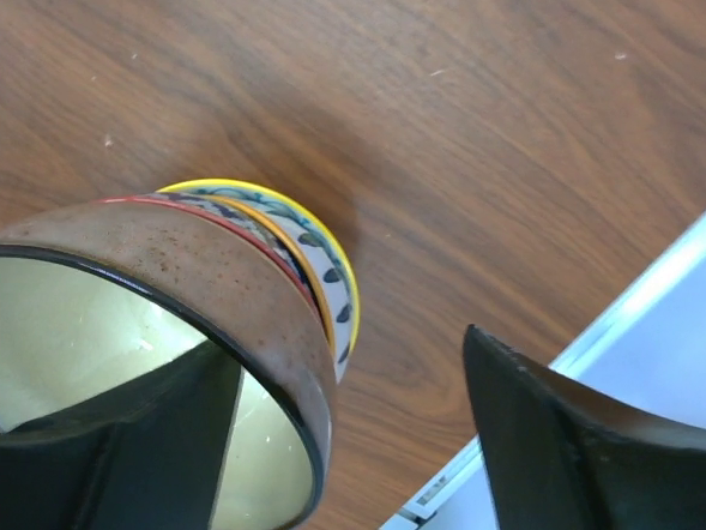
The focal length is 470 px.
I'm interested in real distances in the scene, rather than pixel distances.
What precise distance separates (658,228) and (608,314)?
0.058 meters

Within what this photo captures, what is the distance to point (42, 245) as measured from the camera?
10.6cm

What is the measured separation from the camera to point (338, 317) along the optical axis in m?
0.183

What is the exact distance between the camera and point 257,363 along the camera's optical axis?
0.109 meters

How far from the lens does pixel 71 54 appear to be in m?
0.221

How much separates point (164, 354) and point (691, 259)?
304 mm

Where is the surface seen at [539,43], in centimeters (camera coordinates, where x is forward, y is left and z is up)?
(22.6, -8.9, 10.6)

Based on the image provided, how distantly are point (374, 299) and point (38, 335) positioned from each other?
164 millimetres

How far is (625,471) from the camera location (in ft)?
0.196

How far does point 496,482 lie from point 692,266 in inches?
10.22

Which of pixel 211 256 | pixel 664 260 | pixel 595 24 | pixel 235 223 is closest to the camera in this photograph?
pixel 211 256

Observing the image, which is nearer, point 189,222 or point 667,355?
point 189,222

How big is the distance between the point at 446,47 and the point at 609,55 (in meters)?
0.081

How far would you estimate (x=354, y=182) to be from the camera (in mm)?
247

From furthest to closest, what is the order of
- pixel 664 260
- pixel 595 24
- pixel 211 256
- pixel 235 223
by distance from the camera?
pixel 664 260, pixel 595 24, pixel 235 223, pixel 211 256

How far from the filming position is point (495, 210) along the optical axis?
256 mm

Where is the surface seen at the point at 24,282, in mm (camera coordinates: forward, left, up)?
(147, 103, -5)

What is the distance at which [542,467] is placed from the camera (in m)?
0.086

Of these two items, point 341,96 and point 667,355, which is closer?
point 341,96

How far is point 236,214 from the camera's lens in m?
0.154

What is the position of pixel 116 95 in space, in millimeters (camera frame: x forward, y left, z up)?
(228, 114, 81)

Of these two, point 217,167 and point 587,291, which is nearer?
point 217,167

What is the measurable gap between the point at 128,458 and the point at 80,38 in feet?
0.708
